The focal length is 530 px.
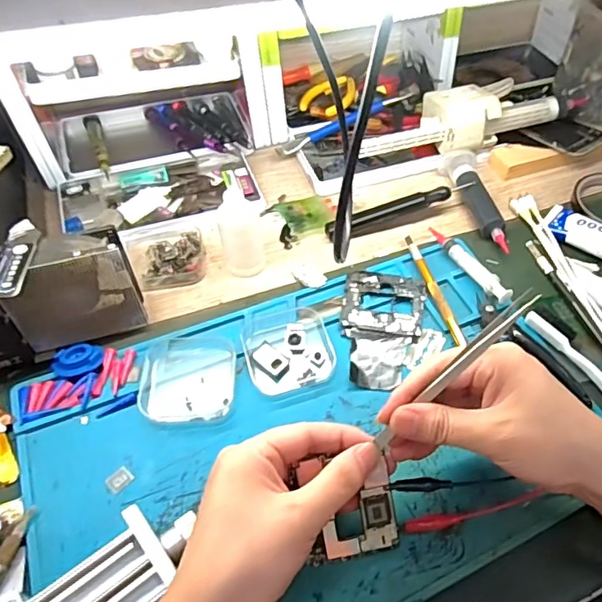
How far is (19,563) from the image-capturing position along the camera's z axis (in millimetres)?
336

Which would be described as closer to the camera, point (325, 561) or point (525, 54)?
point (325, 561)

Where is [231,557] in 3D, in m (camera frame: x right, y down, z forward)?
(-0.031, 0.119, 0.254)

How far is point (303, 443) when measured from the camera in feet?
1.001

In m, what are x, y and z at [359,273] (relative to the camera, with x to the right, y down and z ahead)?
(0.051, -0.023, 0.451)

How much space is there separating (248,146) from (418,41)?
0.768ft

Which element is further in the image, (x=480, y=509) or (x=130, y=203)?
(x=130, y=203)

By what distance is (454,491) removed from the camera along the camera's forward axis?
1.110ft

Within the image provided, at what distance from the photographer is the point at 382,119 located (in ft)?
1.903

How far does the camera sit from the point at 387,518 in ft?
1.027

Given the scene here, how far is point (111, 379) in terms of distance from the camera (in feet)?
1.331

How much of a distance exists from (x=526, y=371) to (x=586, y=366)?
0.445 ft

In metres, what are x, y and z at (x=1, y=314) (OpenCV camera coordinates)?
(-0.192, 0.010, 0.384)

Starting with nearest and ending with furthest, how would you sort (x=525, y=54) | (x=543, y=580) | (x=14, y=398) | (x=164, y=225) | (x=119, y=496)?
(x=543, y=580) → (x=119, y=496) → (x=14, y=398) → (x=164, y=225) → (x=525, y=54)

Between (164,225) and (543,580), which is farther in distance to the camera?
(164,225)

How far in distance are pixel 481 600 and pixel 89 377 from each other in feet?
0.985

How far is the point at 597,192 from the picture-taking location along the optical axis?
0.522 meters

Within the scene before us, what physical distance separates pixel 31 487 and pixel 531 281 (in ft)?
1.326

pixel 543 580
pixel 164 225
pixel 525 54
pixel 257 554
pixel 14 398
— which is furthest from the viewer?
pixel 525 54

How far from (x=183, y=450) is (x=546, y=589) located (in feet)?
0.810

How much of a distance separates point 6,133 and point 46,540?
33.8cm

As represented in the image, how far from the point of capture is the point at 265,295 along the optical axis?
18.07 inches

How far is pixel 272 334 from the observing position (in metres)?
0.418
